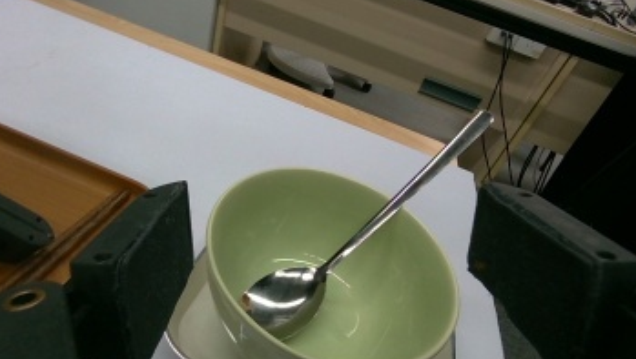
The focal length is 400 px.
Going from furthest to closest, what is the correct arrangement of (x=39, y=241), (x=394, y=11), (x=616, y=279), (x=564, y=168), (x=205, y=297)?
(x=394, y=11)
(x=564, y=168)
(x=205, y=297)
(x=39, y=241)
(x=616, y=279)

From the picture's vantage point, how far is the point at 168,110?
0.357m

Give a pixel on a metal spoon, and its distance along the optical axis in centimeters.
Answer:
[369,226], 21.7 centimeters

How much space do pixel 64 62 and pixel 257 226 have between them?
295 millimetres

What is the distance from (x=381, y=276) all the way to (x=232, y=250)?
0.286ft

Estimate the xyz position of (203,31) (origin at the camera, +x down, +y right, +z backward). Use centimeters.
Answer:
(-55.1, -42.9, -145.3)

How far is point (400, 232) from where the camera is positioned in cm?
22.6

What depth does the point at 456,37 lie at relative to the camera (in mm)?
1278

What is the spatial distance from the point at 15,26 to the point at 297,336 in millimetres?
438

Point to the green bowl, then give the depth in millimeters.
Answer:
(341, 325), 219 millimeters

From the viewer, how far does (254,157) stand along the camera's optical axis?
0.338m

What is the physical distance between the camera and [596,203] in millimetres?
1095

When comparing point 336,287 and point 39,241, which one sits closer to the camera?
point 39,241

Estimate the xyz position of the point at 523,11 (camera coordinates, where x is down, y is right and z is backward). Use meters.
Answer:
(-0.436, 0.533, -1.049)

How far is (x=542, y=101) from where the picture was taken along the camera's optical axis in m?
1.305

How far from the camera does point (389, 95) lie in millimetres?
2256

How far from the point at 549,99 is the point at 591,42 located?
0.366 metres

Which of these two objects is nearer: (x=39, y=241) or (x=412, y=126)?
(x=39, y=241)

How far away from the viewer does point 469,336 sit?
0.837 ft
